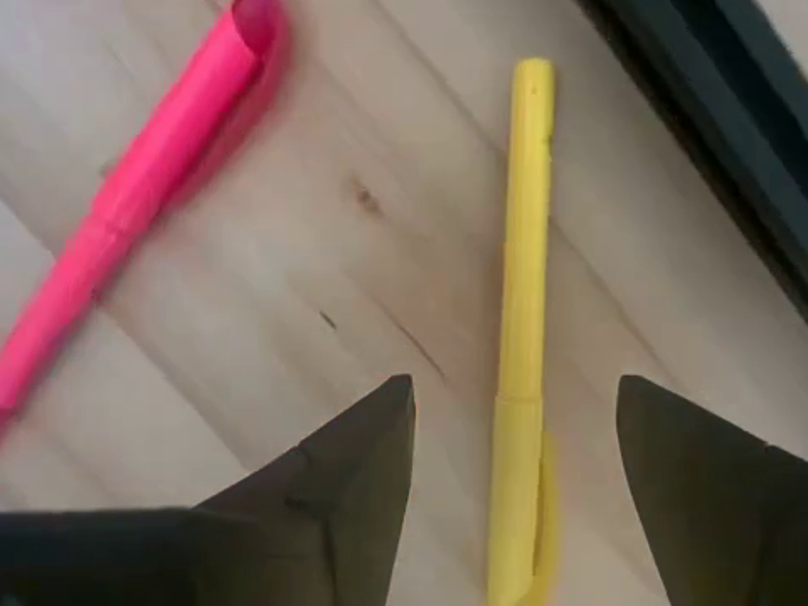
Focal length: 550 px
> If a visual-servo error is the yellow marker at (520, 303)'s pixel position minus the pink marker at (122, 219)'s, does the x part of that error point left or right?
a: left
b: right
b
> Swinging the camera to the right, is the pink marker at (122, 219) lost from view earlier or later than the middle of the current shot?
a: earlier
b: later
a
